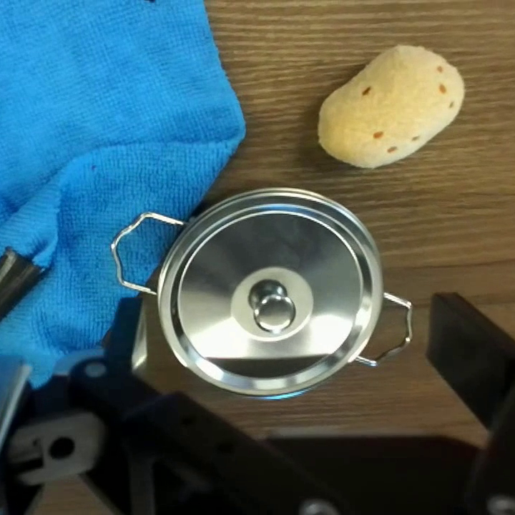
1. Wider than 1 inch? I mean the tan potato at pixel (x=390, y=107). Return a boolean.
True
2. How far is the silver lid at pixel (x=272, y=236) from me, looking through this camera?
8.9 inches
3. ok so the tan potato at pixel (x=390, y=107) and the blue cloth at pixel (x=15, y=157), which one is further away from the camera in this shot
The blue cloth
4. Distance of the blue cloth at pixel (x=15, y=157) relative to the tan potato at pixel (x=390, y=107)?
6.3 inches
